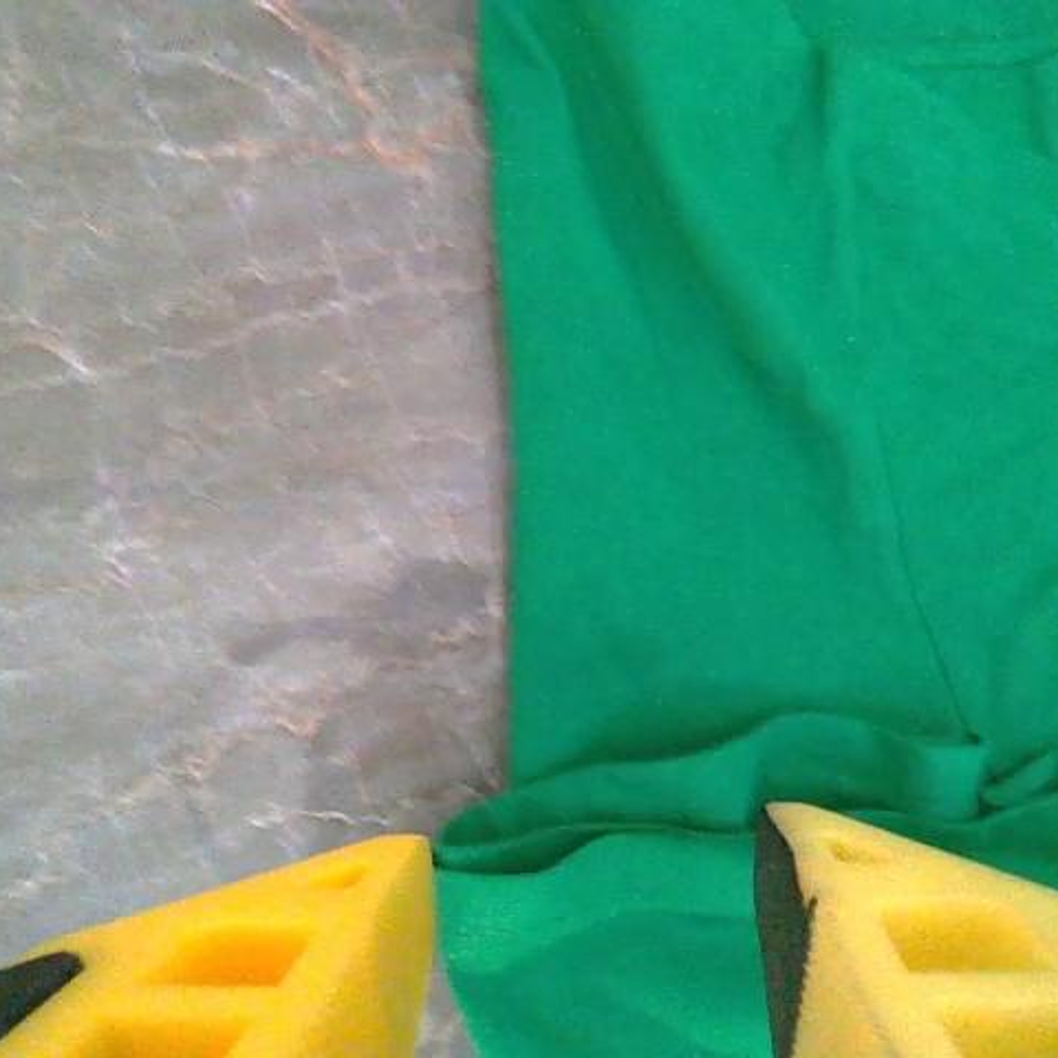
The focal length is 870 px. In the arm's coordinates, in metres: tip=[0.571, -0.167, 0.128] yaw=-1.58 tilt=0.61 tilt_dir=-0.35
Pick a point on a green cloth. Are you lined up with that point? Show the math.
Green cloth: pixel (902, 298)
Going straight down, the gripper lands at: (490, 742)
Offset right in the image ≈ 0.104 m
Offset up in the image ≈ 0.108 m
Image right, in the arm's axes = (cos(yaw), sin(yaw)) = (cos(-1.58), sin(-1.58)) = (-0.009, -1.000)
Image up, in the arm's axes = (-sin(yaw), cos(yaw)) = (1.000, -0.009)
Move = offset right × image right + offset up × image up = 0.104 × (-0.009, -1.000) + 0.108 × (1.000, -0.009) = (0.107, -0.105) m
Goal = tip + move = (0.571, -0.167) + (0.107, -0.105) = (0.678, -0.272) m
Length of the move = √(0.107² + (-0.105)²) = 0.150 m
Lined up (within 0.02 m)? 0.150 ≥ 0.02, so no
